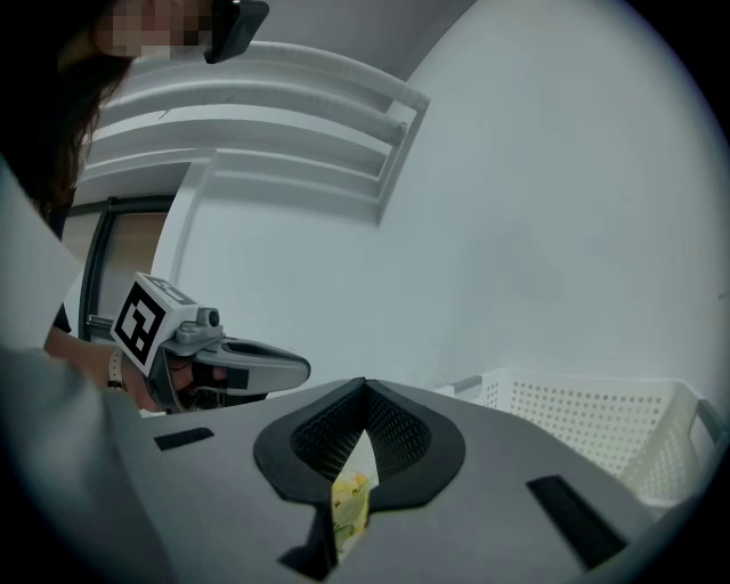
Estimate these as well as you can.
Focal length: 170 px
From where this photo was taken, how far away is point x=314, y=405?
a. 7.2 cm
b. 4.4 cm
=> a
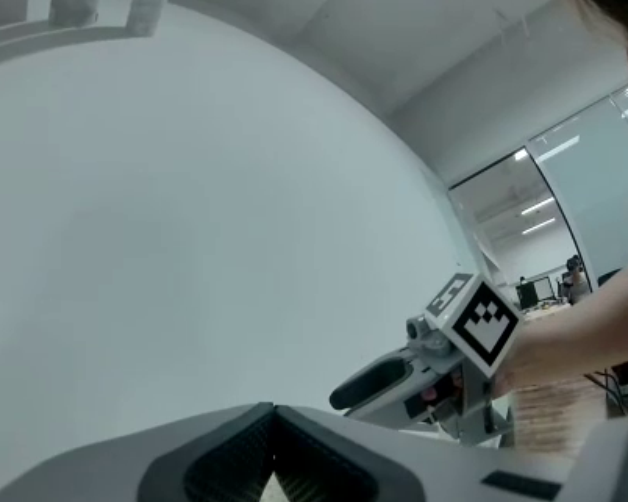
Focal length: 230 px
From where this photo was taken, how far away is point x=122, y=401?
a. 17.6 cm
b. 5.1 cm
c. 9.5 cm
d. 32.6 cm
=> a
